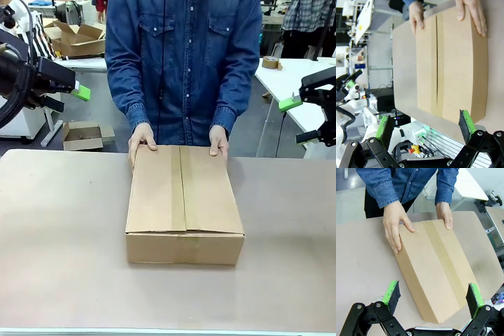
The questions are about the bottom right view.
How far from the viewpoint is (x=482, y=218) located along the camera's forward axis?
2.618m

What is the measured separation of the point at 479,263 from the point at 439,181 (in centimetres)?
51.1

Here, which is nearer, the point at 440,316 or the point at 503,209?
the point at 440,316

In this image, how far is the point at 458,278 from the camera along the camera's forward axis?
44.8cm

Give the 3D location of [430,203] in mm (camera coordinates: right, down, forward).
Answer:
(173, -844, 2100)

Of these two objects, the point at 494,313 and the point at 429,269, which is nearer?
the point at 494,313

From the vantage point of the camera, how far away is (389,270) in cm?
45.5

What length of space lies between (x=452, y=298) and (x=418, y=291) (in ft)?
0.396

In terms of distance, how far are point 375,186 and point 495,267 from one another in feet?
2.811

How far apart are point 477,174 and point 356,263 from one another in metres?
2.316

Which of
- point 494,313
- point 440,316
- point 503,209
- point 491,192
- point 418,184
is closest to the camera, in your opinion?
point 494,313

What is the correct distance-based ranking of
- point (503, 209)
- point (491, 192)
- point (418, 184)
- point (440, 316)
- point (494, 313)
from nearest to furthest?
point (494, 313) < point (440, 316) < point (418, 184) < point (503, 209) < point (491, 192)

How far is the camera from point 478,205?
8.574 ft

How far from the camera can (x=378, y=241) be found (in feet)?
1.565

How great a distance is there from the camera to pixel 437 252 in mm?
449

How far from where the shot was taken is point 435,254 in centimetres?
44.0

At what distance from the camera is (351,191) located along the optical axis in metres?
1.403

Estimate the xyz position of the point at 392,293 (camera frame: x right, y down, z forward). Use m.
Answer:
(-0.027, 0.040, 0.120)

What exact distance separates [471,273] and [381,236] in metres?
0.396

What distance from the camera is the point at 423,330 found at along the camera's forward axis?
0.260 feet

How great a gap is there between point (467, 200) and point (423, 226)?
2.594 metres

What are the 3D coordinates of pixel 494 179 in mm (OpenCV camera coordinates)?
(1520, -1533, 2009)
